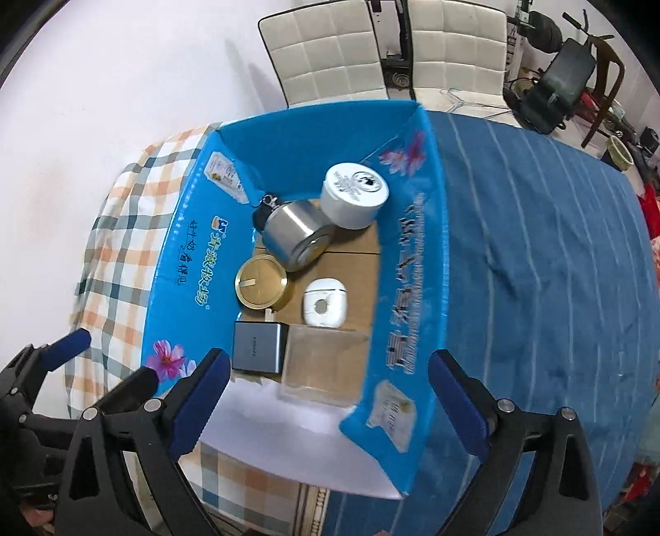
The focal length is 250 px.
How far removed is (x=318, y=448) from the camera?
0.606 feet

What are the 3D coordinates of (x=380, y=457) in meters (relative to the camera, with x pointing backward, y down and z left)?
(-0.167, 0.146, -0.044)

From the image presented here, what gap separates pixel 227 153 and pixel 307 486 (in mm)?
424

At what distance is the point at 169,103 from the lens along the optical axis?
483 millimetres

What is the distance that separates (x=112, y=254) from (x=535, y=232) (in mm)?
740

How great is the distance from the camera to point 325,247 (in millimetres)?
280

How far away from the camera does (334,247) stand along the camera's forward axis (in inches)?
11.58

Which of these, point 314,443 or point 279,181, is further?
point 279,181

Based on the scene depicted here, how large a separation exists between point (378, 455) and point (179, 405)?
17.4 centimetres

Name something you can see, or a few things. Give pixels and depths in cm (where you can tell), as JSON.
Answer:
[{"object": "charger", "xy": [258, 346], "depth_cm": 24.9}, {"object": "clear case", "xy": [324, 365]}]

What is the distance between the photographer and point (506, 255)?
247 millimetres

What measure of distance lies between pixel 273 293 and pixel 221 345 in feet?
0.30

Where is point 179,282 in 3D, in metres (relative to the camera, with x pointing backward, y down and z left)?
(-0.236, 0.003, 0.157)

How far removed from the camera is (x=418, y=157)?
7.85 inches

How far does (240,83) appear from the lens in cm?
74.4

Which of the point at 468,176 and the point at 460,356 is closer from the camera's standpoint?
the point at 460,356

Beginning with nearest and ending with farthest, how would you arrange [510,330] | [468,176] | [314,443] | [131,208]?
1. [314,443]
2. [510,330]
3. [468,176]
4. [131,208]

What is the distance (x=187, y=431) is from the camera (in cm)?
6.7
